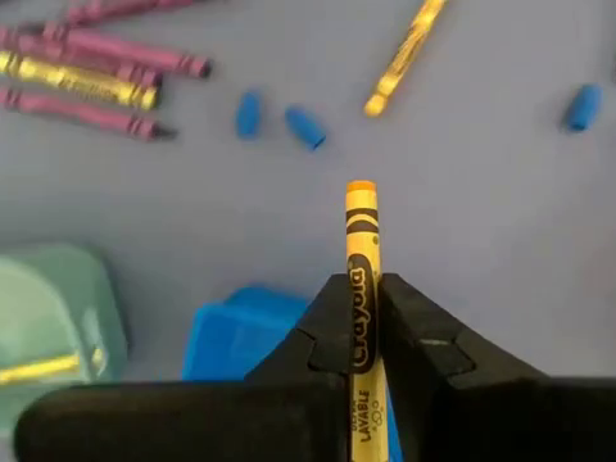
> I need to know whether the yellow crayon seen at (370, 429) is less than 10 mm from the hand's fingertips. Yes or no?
No
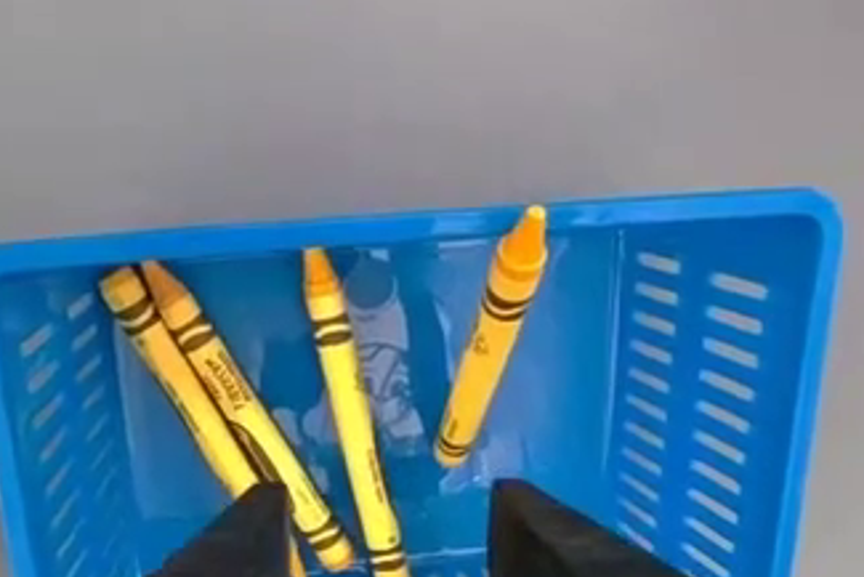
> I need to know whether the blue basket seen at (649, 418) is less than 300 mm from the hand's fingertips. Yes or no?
Yes
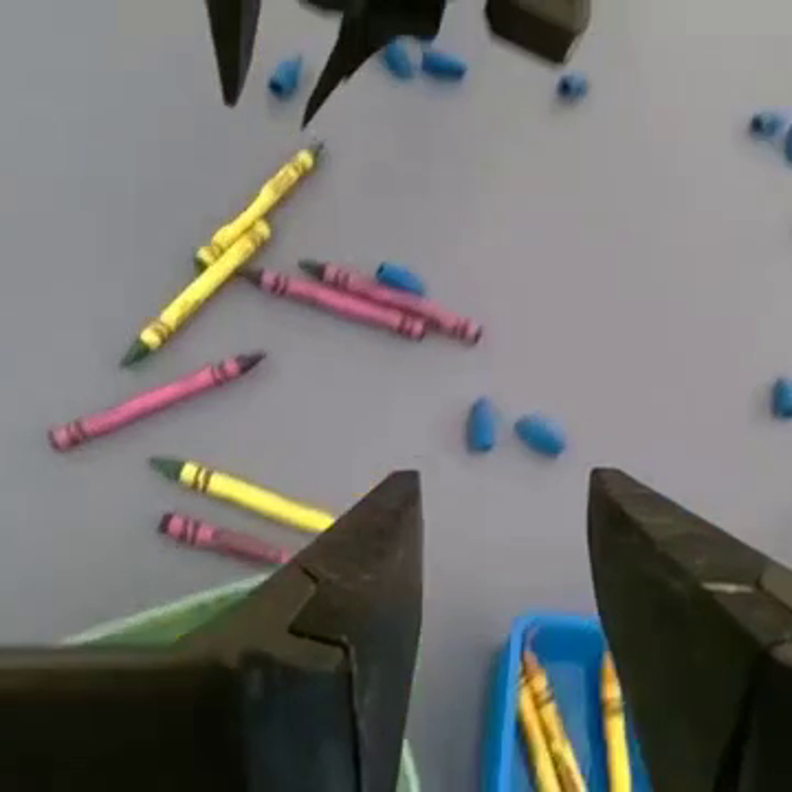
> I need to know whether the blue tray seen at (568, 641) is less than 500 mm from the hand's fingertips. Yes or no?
Yes
